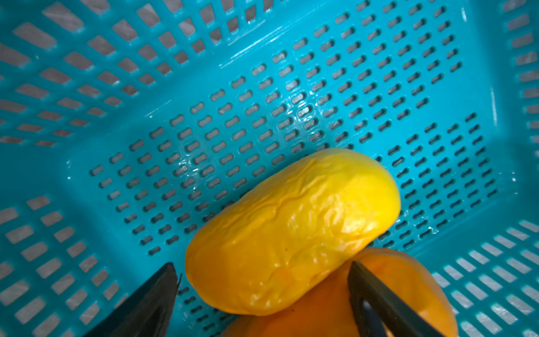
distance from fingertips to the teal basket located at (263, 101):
0.093 m
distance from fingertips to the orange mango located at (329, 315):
0.034 m
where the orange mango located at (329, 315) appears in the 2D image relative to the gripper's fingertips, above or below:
below
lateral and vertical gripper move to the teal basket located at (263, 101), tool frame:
0.001 m to the left, then 0.067 m up
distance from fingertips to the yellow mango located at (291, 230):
0.026 m
